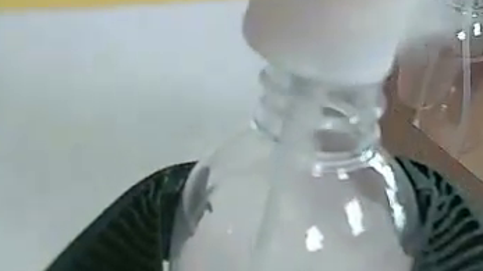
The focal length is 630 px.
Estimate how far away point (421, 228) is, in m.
0.108
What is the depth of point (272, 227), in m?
0.102
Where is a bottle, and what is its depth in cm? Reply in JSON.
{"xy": [295, 227], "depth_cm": 10.1}
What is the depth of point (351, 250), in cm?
10.3
